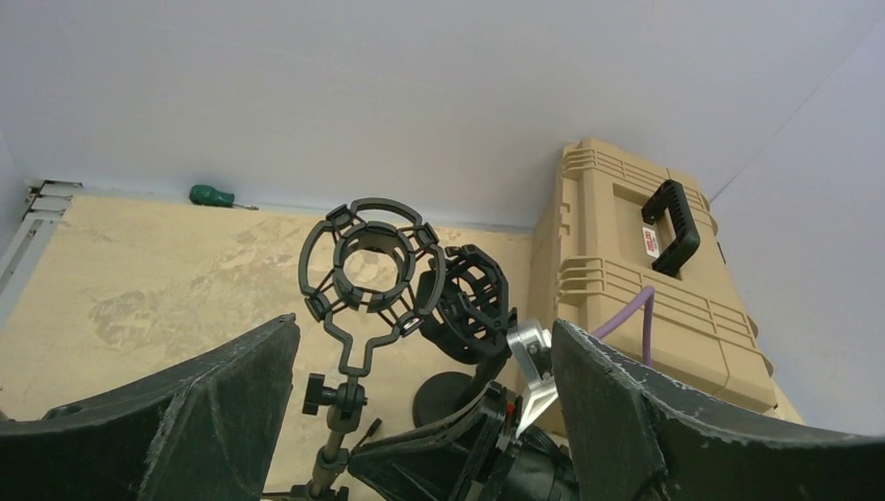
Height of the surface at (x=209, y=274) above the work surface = 0 mm
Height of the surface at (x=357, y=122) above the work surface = 157 mm
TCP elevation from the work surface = 389 mm
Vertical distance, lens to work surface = 508 mm
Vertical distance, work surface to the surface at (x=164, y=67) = 189 mm
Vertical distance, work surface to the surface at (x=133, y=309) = 0 mm
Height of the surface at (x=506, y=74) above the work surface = 274 mm
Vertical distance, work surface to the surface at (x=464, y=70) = 266 mm
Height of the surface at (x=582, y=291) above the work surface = 208 mm
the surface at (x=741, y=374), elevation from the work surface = 216 mm
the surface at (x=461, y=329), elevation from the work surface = 223 mm
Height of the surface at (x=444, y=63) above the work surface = 268 mm
